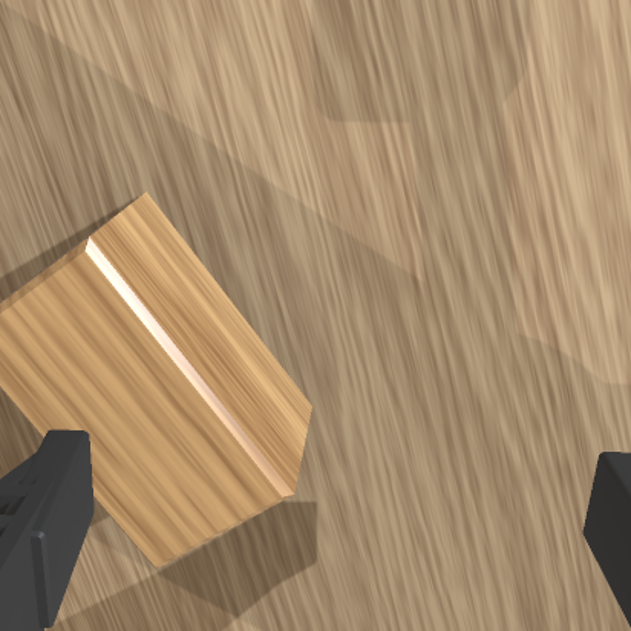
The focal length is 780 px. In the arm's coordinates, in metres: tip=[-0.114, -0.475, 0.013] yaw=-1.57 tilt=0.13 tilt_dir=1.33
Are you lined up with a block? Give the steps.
Block: pixel (150, 383)
Going straight down, the gripper lands at: (351, 376)
Offset right in the picture ≈ -0.032 m
Offset up in the picture ≈ 0.011 m
Picture right, in the arm's axes = (cos(yaw), sin(yaw)) = (cos(-1.57), sin(-1.57)) = (0.001, -1.000)
Picture up, in the arm's axes = (-sin(yaw), cos(yaw)) = (1.000, 0.001)
Move = offset right × picture right + offset up × picture up = -0.032 × (0.001, -1.000) + 0.011 × (1.000, 0.001) = (0.011, 0.032) m
New position = tip + move = (-0.114, -0.475) + (0.011, 0.032) = (-0.103, -0.443) m
Distance to move = √(0.011² + 0.032²) = 0.034 m
Lined up (within 0.02 m)? 0.034 ≥ 0.02, so no
